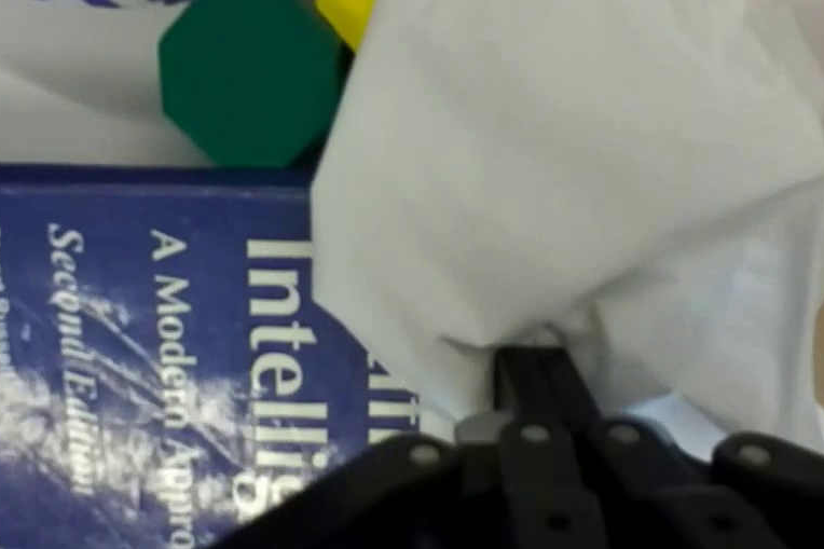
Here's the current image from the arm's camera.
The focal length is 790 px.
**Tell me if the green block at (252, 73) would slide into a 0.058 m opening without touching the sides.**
Yep

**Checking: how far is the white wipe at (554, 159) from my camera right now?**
0.148 m

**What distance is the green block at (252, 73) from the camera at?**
0.163 m

